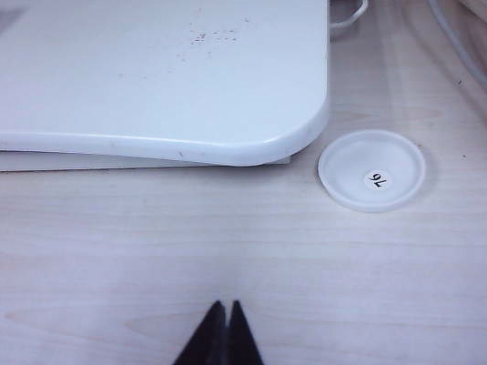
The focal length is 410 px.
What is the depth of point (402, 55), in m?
0.364
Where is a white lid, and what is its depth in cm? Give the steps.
Pixel: (371, 169)
Opposite edges: (317, 171), (426, 171)
Size in pixels = 426 - 317 = 109 px
Actual size ~ 7.0 cm
Depth = focal length * actual size / size in pixels = 410 * 7.0 / 109 = 26.3 cm
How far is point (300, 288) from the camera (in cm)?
22.6
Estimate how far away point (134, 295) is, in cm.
23.7
